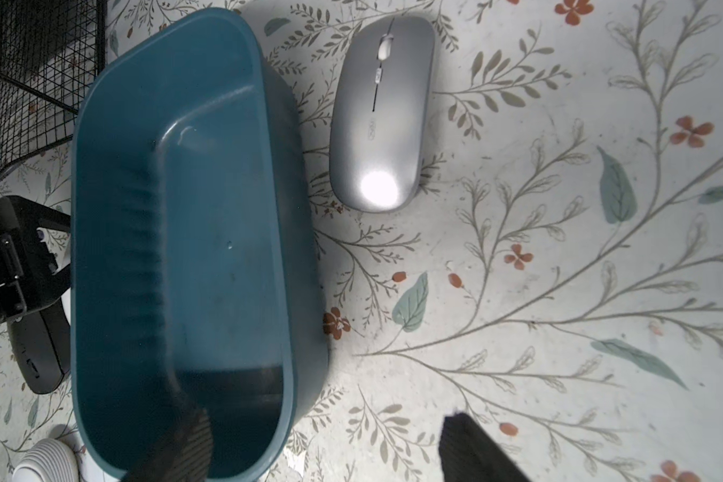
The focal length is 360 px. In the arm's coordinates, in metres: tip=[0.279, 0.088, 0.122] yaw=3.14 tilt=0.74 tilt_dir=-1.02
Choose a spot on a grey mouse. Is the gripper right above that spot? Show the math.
Grey mouse: pixel (380, 105)
Going straight down, the gripper lands at: (420, 354)
Error right in the image ≈ -0.013 m
Error up in the image ≈ 0.130 m
Image right, in the arm's axes = (cos(yaw), sin(yaw)) = (cos(3.14), sin(3.14)) = (-1.000, 0.002)
Image up, in the arm's axes = (-sin(yaw), cos(yaw)) = (-0.002, -1.000)
Move = error right × image right + error up × image up = -0.013 × (-1.000, 0.002) + 0.130 × (-0.002, -1.000) = (0.013, -0.130) m
Goal = tip + move = (0.279, 0.088) + (0.013, -0.130) = (0.292, -0.042) m
Distance to move = √(0.013² + (-0.130)²) = 0.131 m
Lined up (within 0.02 m)? 0.131 ≥ 0.02, so no
